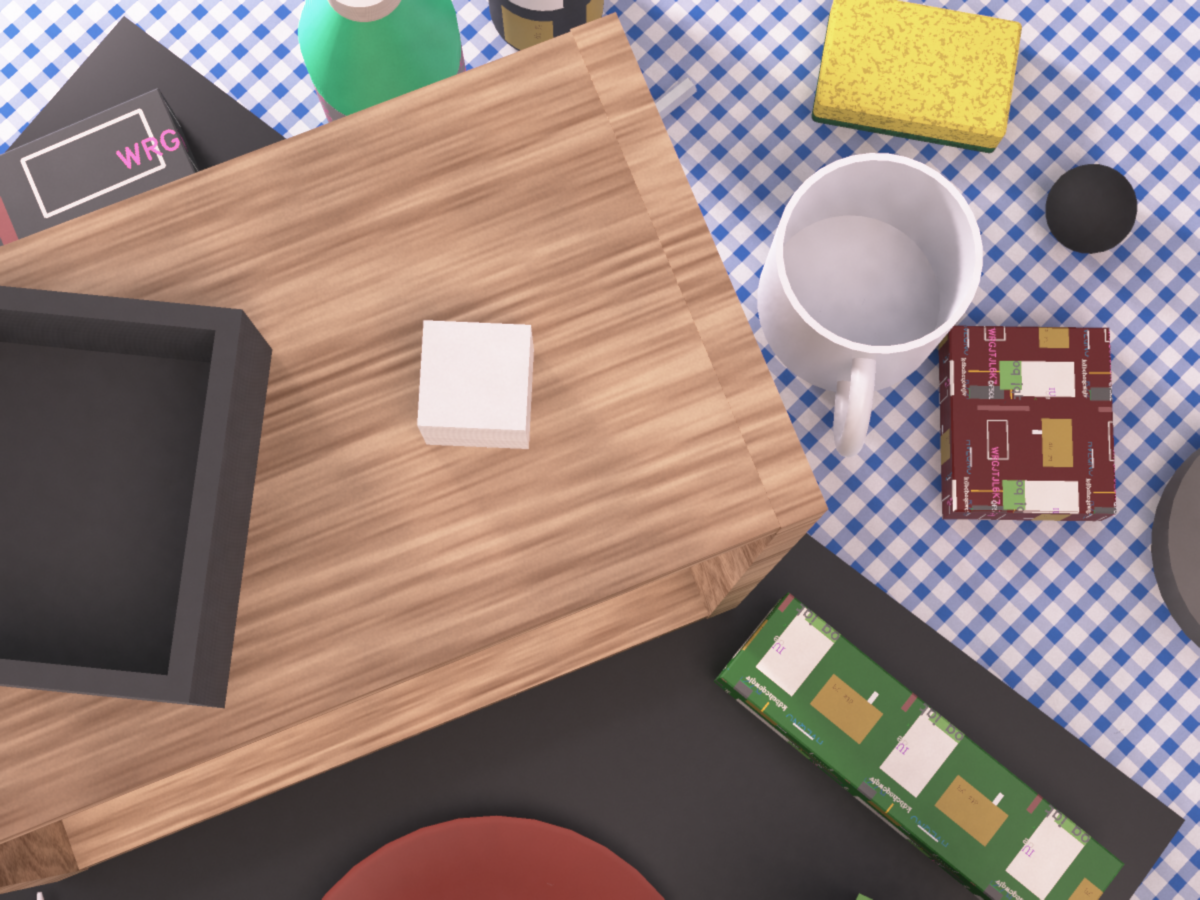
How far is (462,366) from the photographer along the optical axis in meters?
0.470

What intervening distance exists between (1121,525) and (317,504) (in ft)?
1.441

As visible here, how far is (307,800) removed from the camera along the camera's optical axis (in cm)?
77.8

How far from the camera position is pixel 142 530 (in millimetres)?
487

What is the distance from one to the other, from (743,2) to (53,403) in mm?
457

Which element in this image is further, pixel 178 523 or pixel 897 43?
pixel 897 43

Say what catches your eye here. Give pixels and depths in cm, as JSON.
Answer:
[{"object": "cube", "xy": [476, 384], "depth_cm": 46.9}, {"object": "mug", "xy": [867, 279], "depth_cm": 81.8}]

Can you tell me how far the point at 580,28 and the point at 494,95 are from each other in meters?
0.031

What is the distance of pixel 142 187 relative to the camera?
2.589ft

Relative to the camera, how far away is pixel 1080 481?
0.781 m

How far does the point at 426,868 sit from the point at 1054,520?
313 mm

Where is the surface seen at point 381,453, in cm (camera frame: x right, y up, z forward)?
(-6.0, -0.1, 49.4)

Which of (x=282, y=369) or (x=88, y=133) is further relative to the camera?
(x=88, y=133)

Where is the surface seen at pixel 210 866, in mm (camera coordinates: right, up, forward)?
(-166, -178, 773)

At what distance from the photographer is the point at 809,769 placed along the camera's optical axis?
30.78 inches

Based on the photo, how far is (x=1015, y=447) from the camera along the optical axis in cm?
78.3

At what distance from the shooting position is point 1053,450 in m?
0.783

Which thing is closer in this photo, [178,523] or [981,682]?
[178,523]
